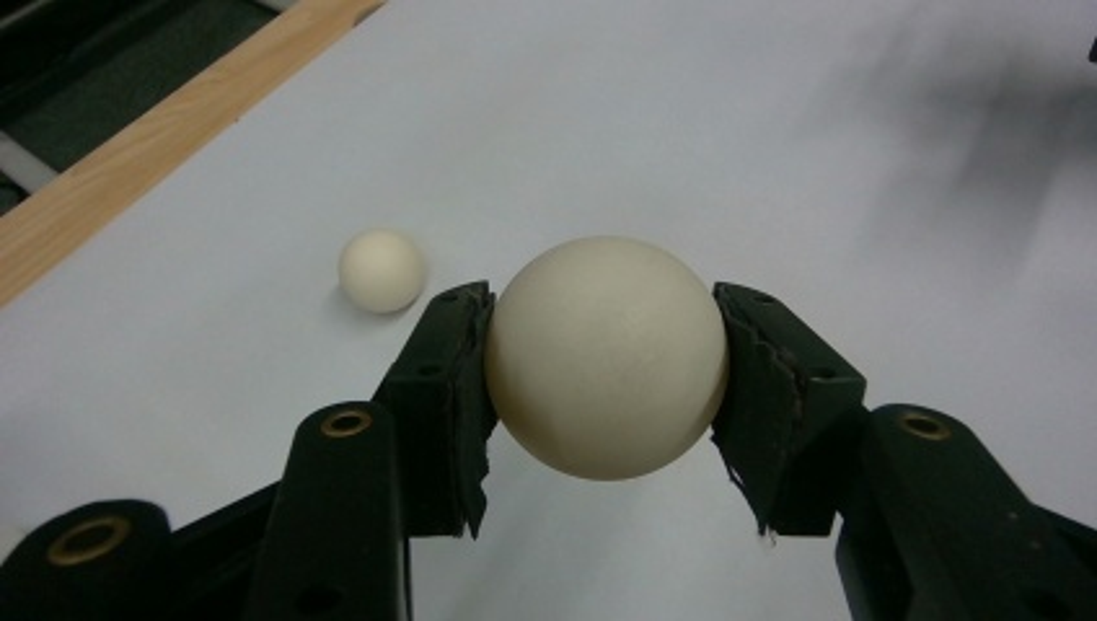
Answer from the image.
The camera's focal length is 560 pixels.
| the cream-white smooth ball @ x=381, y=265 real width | 3.8 centimetres |
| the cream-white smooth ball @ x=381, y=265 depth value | 25.4 centimetres |
